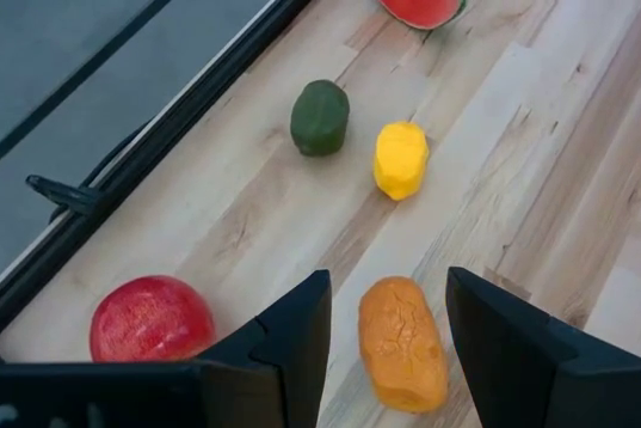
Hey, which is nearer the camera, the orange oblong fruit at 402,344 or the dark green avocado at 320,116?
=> The orange oblong fruit.
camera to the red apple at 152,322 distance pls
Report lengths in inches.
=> 10.1 inches.
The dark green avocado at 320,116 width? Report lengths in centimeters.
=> 5.1 centimeters.
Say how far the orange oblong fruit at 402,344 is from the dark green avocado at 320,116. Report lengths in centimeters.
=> 20.3 centimeters.
